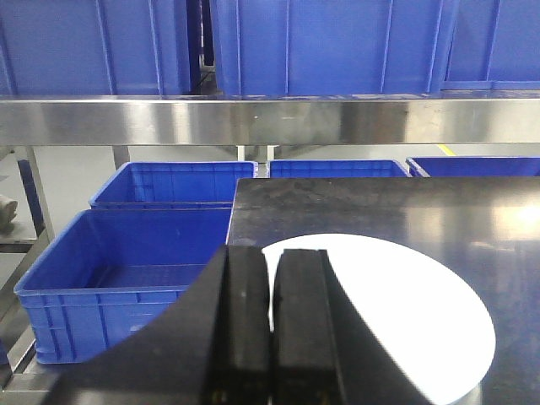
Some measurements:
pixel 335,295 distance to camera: 93 millimetres
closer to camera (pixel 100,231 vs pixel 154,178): Pixel 100,231
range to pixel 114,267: 1095 millimetres
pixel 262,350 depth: 83 millimetres
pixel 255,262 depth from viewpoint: 108 millimetres
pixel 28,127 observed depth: 550 millimetres
